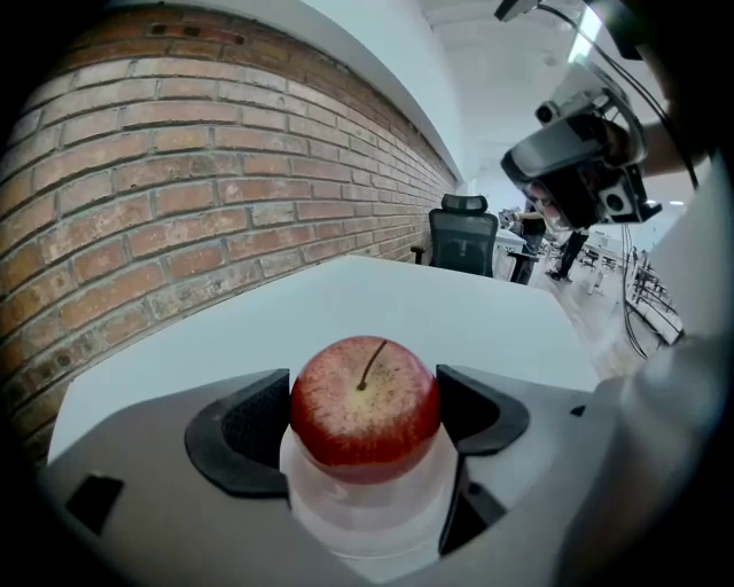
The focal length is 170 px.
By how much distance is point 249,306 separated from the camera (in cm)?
28.5

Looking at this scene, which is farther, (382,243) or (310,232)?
(382,243)

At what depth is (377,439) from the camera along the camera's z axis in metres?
0.063

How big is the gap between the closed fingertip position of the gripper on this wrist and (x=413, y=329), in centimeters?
12.5

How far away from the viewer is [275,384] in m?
0.077

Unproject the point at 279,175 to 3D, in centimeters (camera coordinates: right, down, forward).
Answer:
(-20.2, -26.8, 33.3)

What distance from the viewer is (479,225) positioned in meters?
1.062

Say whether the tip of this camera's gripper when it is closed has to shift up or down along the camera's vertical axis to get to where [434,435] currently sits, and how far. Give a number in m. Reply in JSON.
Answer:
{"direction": "down", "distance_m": 0.023}

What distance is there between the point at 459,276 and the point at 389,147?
0.702m

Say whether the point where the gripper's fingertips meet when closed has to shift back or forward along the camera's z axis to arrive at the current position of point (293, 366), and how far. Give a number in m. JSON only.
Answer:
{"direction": "forward", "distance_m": 0.063}

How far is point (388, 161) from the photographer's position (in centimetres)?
67.8

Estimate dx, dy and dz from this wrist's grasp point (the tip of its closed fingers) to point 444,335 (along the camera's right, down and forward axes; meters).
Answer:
(0.092, 0.003, 0.097)

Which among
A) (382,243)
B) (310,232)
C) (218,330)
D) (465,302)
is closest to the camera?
(218,330)

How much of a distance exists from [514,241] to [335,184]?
4.198 feet

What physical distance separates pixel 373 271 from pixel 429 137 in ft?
3.795

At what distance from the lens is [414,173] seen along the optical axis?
3.072 ft

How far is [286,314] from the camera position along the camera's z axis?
26.5 centimetres

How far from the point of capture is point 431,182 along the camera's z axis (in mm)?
1259

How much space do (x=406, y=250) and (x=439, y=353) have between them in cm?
92.8

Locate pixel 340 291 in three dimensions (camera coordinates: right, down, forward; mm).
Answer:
(-52, 1, 333)

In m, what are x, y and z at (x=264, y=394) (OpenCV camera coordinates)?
(-0.048, 0.049, 0.067)

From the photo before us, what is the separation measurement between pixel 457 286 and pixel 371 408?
1.066 feet

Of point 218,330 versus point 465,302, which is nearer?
point 218,330

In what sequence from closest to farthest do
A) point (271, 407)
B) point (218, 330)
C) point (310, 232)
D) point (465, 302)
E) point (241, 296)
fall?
point (271, 407) → point (218, 330) → point (465, 302) → point (241, 296) → point (310, 232)

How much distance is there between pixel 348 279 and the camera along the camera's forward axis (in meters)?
0.387

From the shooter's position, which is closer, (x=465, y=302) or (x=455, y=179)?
(x=465, y=302)

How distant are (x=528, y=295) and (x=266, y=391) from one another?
44.1cm
